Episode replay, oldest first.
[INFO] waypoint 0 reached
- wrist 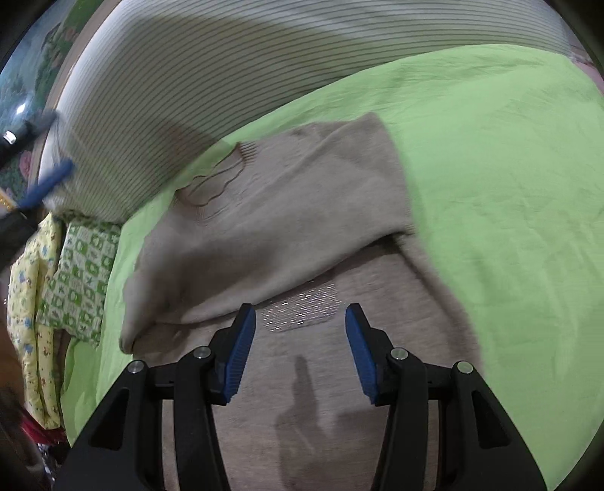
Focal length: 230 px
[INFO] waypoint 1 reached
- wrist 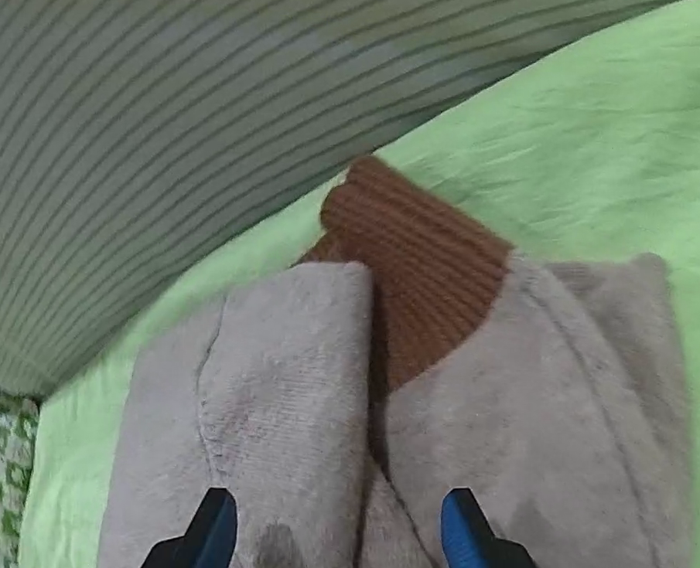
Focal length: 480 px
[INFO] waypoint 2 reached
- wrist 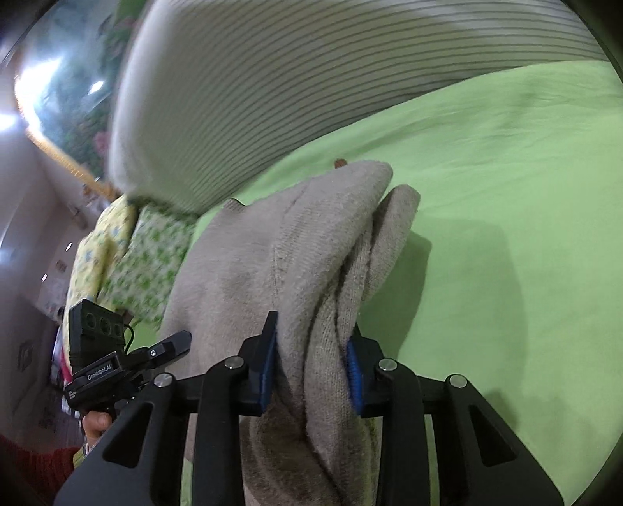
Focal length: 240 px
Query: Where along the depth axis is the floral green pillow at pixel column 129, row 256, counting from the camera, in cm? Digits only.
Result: 52
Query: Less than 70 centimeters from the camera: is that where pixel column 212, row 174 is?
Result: Yes.
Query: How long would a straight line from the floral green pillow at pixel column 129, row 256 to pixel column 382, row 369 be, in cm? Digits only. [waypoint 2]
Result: 69
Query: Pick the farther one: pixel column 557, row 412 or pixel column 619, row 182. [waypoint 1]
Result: pixel column 619, row 182
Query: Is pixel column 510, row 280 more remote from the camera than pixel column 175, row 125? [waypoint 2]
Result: No.
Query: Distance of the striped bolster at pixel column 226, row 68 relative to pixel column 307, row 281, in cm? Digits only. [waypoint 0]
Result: 30
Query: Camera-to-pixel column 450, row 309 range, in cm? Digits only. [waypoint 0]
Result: 14
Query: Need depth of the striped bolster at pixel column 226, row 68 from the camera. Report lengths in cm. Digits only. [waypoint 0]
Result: 24
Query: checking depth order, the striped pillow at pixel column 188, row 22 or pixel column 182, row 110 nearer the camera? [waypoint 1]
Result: striped pillow at pixel column 188, row 22
